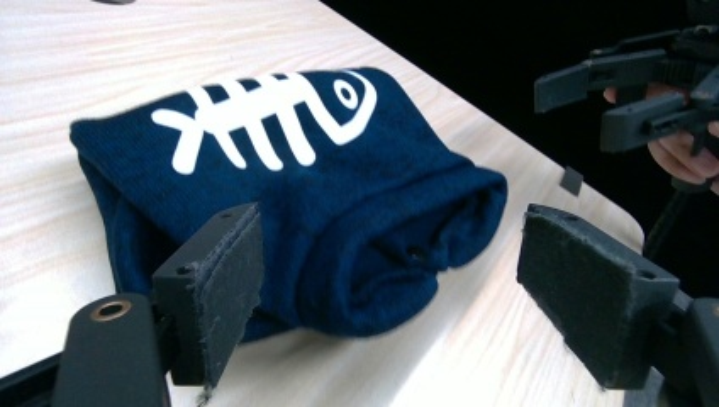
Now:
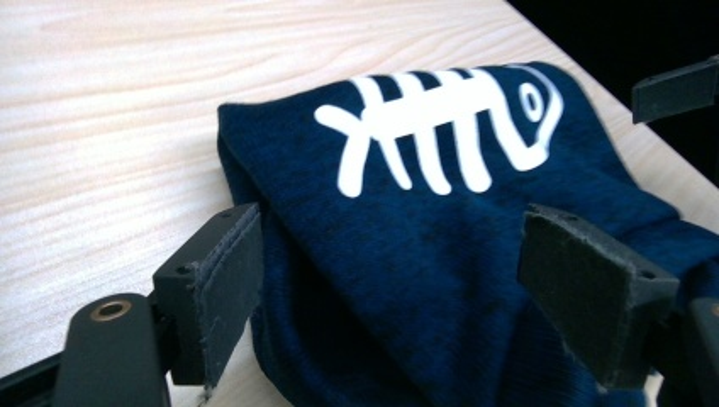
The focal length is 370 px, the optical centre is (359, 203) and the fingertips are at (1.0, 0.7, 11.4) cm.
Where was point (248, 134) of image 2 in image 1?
[92, 137]
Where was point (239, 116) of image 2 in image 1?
[87, 126]
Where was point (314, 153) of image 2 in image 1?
[150, 145]
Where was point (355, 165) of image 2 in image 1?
[189, 151]
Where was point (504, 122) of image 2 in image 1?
[319, 110]
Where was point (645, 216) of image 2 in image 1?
[438, 164]
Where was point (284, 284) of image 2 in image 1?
[130, 242]
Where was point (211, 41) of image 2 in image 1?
[74, 80]
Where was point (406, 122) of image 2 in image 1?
[235, 118]
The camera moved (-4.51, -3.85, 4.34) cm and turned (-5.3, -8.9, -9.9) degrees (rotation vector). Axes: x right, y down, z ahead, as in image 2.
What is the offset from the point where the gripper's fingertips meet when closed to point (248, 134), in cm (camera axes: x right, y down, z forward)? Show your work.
Same point in image 1: (92, 137)
Lens distortion: small
Corrected for the turn = (92, 137) rotated by (5.3, 8.9, 9.9) degrees = (182, 71)
Shift in x = 182 - 248 = -66 px
Pixels from centre = 182 - 359 = -177 px
Depth = (focal length * move right - pixels from centre * move ahead) / shift = (370 * (-4.51) - (-177) * 4.34) / (-66) = (-1668.7 - (-768.18)) / (-66) = -900.52 / (-66) = 13.6 cm
Right of the camera = (x - centre x) * depth / focal length = (248 - 359) * 13.6 / 370 = -4.1 cm
Down from the camera = (y - centre y) * depth / focal length = (134 - 203) * 13.6 / 370 = -2.5 cm
Offset = (right, down, depth) - fingertips = (-4.1, -2.5, 13.6) - (1.0, 0.7, 11.4) = (-5.1, -3.2, 2.2) cm
Would the fingertips close on that exact spot? no
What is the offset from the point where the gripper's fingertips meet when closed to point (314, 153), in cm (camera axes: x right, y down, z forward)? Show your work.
Same point in image 1: (150, 145)
Lens distortion: small
Corrected for the turn = (150, 145) rotated by (5.3, 8.9, 9.9) degrees = (231, 86)
Shift in x = 231 - 314 = -83 px
Pixels from centre = 231 - 359 = -128 px
Depth = (focal length * move right - pixels from centre * move ahead) / shift = (370 * (-4.51) - (-128) * 4.34) / (-83) = (-1668.7 - (-555.52)) / (-83) = -1113.18 / (-83) = 13.4 cm
Right of the camera = (x - centre x) * depth / focal length = (314 - 359) * 13.4 / 370 = -1.6 cm
Down from the camera = (y - centre y) * depth / focal length = (153 - 203) * 13.4 / 370 = -1.8 cm
Offset = (right, down, depth) - fingertips = (-1.6, -1.8, 13.4) - (1.0, 0.7, 11.4) = (-2.6, -2.5, 2.0) cm
Would the fingertips close on that exact spot? no
